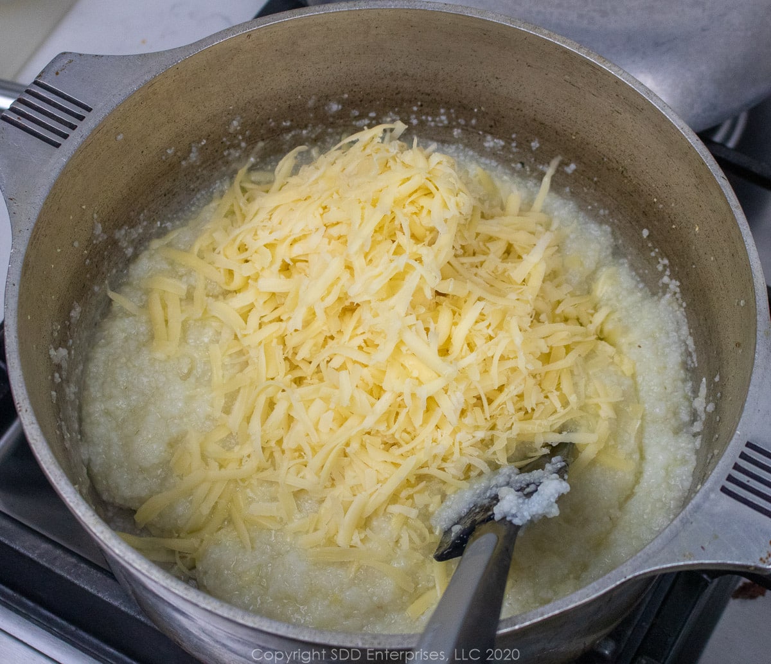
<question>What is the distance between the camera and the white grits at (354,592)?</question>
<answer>Around 0.325 meters</answer>
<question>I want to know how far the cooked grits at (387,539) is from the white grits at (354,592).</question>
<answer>Around 0.019 meters</answer>
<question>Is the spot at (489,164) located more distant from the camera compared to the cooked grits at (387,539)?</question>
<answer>Yes</answer>
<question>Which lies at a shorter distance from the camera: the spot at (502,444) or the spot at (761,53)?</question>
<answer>The spot at (502,444)</answer>
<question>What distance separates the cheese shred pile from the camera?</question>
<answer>Around 0.346 meters</answer>
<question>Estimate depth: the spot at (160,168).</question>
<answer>Around 0.374 meters</answer>
